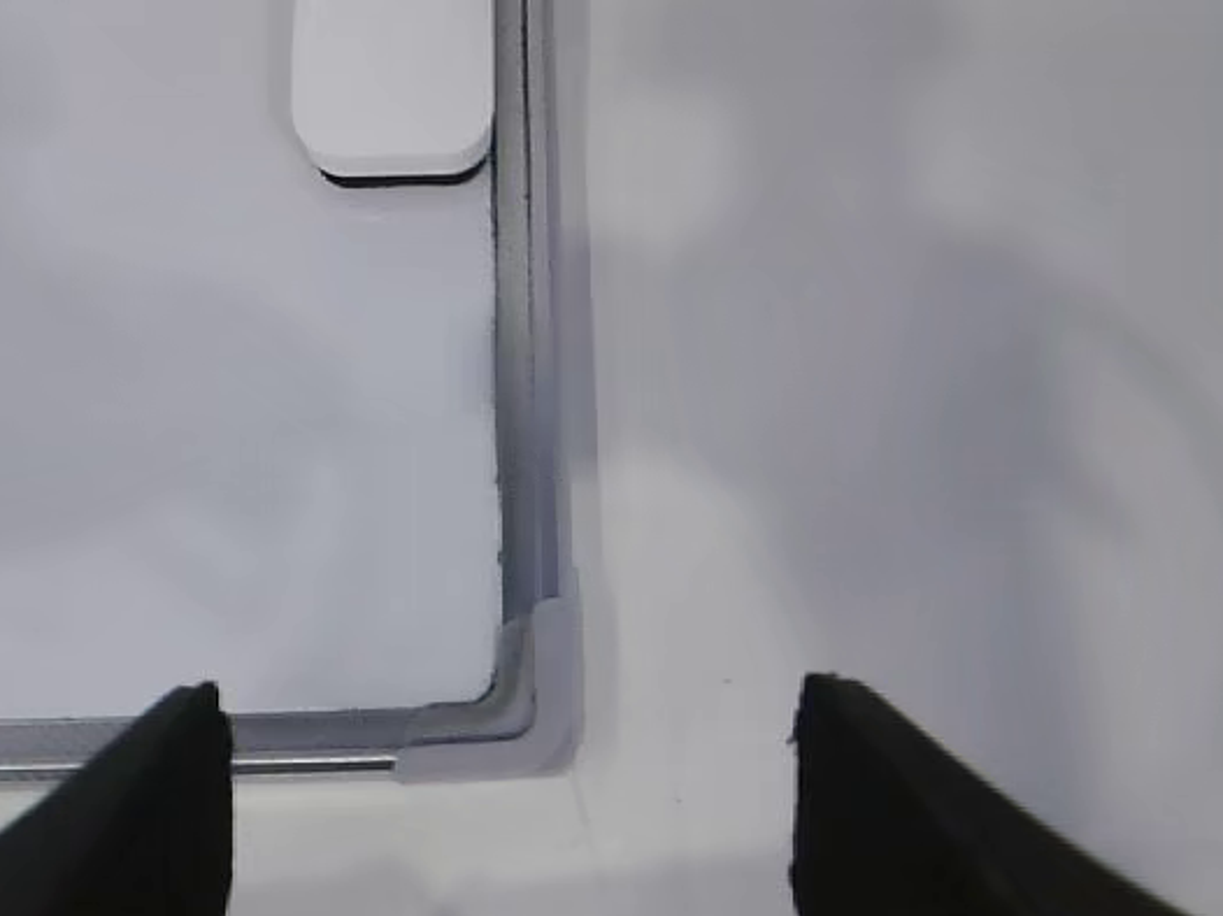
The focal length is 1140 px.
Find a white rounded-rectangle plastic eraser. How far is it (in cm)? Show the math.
Position in the image: (394, 75)
Endpoints: (291, 89), (494, 89)
Span in pixels = 494 - 291 = 203 px
Physical span ≈ 6.2 cm
Depth = focal length · physical span / span in pixels = 1140 · 6.2 / 203 = 34.8 cm
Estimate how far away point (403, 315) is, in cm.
35.0
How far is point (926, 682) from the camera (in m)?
0.316
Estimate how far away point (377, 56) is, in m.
0.348
